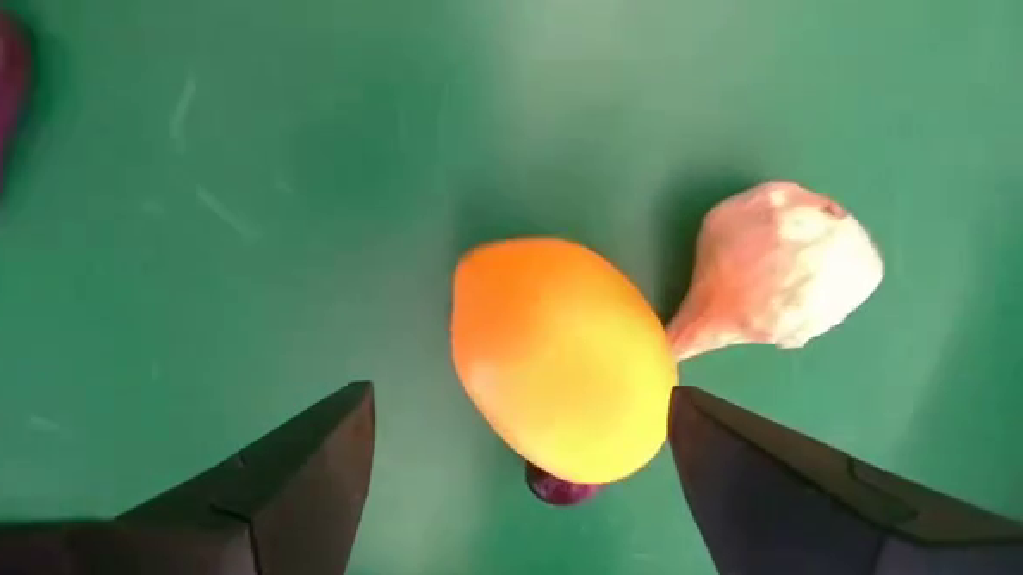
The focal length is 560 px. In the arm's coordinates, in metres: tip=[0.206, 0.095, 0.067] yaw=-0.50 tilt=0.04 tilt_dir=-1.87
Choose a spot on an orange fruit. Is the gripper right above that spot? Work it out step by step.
Orange fruit: at (562, 352)
Where the gripper would land: (522, 376)
Offset right in the image ≈ 0.009 m
Offset up in the image ≈ 0.005 m
Image right, in the arm's axes = (cos(yaw), sin(yaw)) = (cos(-0.50), sin(-0.50)) = (0.878, -0.479)
Image up, in the arm's axes = (-sin(yaw), cos(yaw)) = (0.479, 0.878)
Move = offset right × image right + offset up × image up = 0.009 × (0.878, -0.479) + 0.005 × (0.479, 0.878) = (0.010, 0.000) m
Goal = tip + move = (0.206, 0.095) + (0.010, 0.000) = (0.216, 0.095) m
Distance to move = √(0.010² + 0.000²) = 0.010 m
Lined up (within 0.02 m)? 0.010 < 0.02, so yes
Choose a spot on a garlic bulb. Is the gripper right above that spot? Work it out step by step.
Garlic bulb: at (787, 264)
Where the gripper would land: (522, 376)
Offset right in the image ≈ 0.067 m
Offset up in the image ≈ 0.017 m
Image right, in the arm's axes = (cos(yaw), sin(yaw)) = (cos(-0.50), sin(-0.50)) = (0.878, -0.479)
Image up, in the arm's axes = (-sin(yaw), cos(yaw)) = (0.479, 0.878)
Move = offset right × image right + offset up × image up = 0.067 × (0.878, -0.479) + 0.017 × (0.479, 0.878) = (0.067, -0.017) m
Goal = tip + move = (0.206, 0.095) + (0.067, -0.017) = (0.273, 0.078) m
Distance to move = √(0.067² + (-0.017)²) = 0.069 m
Lined up (within 0.02 m)? 0.069 ≥ 0.02, so no
